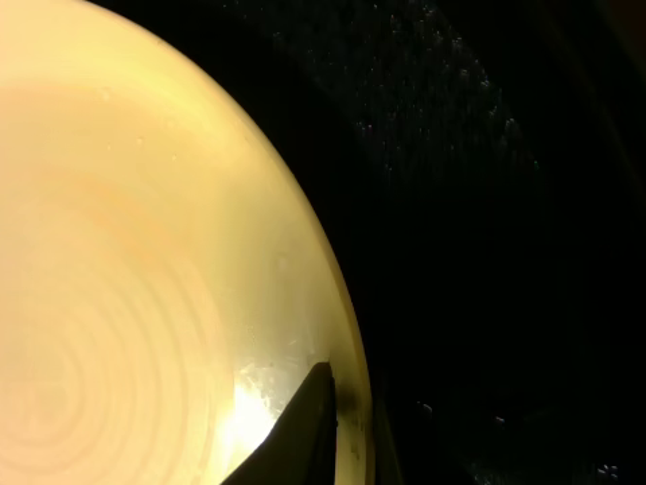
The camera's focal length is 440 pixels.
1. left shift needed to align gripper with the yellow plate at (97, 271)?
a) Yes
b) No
a
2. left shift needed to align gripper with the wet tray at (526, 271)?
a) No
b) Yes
a
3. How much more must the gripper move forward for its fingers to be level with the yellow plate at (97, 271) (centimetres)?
2.3 cm
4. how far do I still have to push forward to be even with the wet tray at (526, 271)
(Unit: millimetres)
11 mm
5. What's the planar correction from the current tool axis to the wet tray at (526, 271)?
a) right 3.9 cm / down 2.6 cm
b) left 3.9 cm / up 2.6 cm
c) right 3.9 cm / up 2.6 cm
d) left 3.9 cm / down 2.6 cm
c
